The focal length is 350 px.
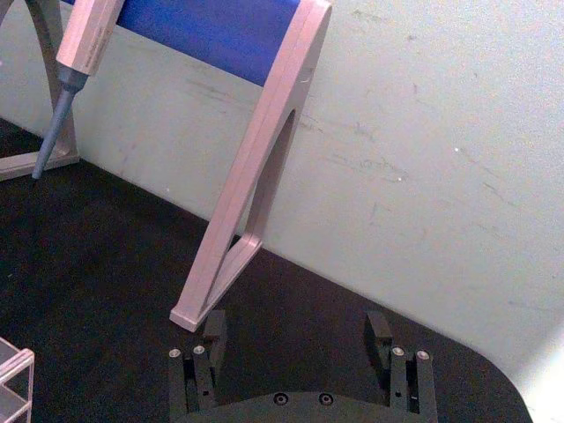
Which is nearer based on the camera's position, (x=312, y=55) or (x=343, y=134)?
(x=312, y=55)

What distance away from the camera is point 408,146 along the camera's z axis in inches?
14.50

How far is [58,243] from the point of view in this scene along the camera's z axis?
32.9 cm

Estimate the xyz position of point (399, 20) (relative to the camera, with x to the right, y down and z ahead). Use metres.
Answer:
(0.116, -0.185, 0.334)

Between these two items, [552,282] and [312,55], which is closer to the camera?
[312,55]

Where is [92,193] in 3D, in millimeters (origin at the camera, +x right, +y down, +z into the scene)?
(-229, -23, 423)

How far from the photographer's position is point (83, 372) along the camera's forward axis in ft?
0.773

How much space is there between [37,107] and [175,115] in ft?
0.735

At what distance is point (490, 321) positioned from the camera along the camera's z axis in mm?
403

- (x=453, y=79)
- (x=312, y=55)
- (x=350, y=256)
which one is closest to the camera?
(x=312, y=55)

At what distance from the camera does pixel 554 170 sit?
1.113 ft

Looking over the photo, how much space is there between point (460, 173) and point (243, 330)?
27.2cm

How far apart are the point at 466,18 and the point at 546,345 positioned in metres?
0.366

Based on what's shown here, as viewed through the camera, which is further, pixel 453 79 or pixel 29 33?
pixel 29 33

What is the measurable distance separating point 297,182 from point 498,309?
0.902 ft

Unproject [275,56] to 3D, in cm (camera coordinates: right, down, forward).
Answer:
(-0.3, -11.4, 25.4)

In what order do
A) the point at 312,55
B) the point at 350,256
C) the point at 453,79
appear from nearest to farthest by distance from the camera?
1. the point at 312,55
2. the point at 453,79
3. the point at 350,256

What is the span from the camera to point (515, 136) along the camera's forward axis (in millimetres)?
339

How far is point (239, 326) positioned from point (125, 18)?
10.91 inches

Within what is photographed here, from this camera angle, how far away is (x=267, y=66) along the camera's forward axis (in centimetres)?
25.6

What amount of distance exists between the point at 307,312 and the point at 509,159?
25.9 cm

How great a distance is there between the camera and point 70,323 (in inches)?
10.34

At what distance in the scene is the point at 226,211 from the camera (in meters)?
0.274
